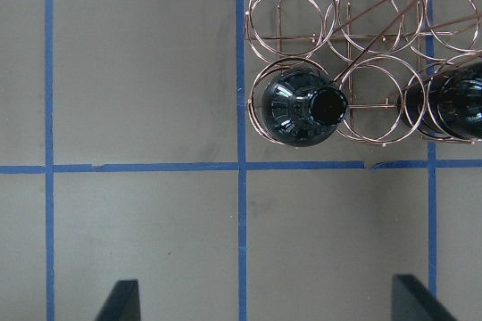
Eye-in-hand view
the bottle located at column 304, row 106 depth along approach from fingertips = 123 millimetres
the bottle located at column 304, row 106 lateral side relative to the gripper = Right
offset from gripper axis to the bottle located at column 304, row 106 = 36 millimetres to the right / 66 millimetres up
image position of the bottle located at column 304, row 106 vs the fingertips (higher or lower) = Higher
